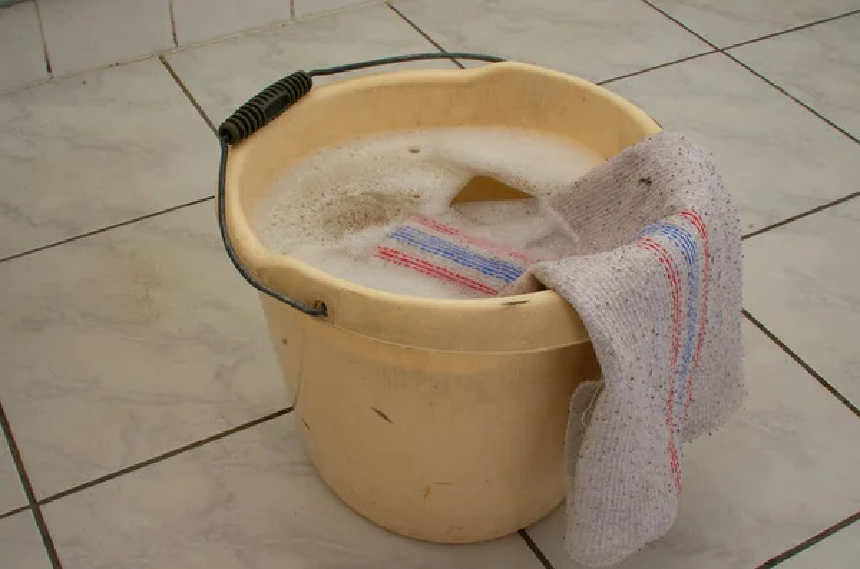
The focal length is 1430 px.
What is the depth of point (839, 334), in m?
1.213
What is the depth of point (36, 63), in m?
1.445
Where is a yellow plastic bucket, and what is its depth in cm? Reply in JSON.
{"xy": [426, 360], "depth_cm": 87.5}
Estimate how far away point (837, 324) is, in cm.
122.3
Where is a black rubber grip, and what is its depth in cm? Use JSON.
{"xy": [265, 106], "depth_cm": 98.5}
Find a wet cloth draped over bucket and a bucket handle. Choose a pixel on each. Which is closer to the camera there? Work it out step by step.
Wet cloth draped over bucket: at (645, 336), depth ≈ 85.4 cm
Bucket handle: at (271, 112), depth ≈ 99.0 cm
Compare the depths: 85.4 < 99.0
Closer: wet cloth draped over bucket
